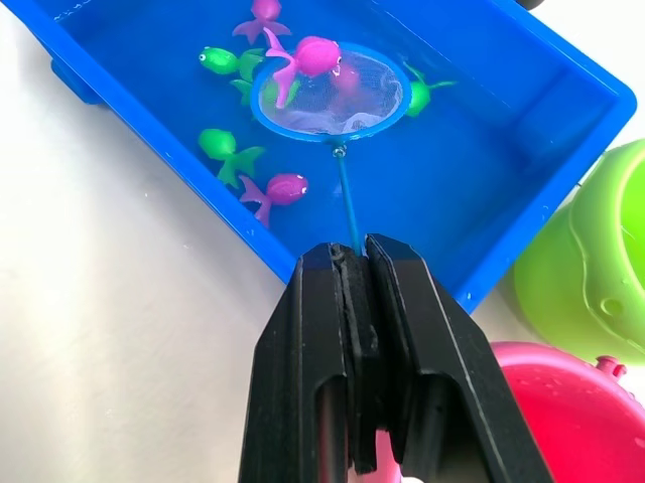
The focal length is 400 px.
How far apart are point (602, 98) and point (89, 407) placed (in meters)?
0.33

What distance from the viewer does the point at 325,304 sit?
0.211ft

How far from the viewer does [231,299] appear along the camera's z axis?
0.764 ft

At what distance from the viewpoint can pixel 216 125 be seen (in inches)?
9.43

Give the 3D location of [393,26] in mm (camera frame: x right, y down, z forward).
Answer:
(49, -149, 276)

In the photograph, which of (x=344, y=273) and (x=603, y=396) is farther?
(x=603, y=396)

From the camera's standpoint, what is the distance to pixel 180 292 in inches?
9.16

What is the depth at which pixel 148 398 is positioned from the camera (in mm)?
212

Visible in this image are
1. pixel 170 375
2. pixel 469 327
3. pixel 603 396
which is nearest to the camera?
pixel 469 327

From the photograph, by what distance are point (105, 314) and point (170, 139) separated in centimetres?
11.2

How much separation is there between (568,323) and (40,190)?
1.029 feet

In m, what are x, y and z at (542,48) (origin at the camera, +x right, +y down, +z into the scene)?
(0.130, -0.113, 0.232)

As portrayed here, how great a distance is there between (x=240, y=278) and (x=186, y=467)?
0.340 ft

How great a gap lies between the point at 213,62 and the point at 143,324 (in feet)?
0.53

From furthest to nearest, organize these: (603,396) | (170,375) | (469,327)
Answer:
(170,375) → (603,396) → (469,327)

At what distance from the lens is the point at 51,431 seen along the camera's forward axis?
0.661 ft

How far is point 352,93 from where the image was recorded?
18.7 centimetres

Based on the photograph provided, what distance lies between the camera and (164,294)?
23.2cm

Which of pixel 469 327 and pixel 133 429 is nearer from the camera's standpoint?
pixel 469 327

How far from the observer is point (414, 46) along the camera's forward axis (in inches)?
10.78

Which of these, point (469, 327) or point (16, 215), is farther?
point (16, 215)

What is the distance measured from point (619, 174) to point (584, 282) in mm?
52

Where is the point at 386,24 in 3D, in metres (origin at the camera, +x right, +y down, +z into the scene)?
(0.044, -0.151, 0.276)
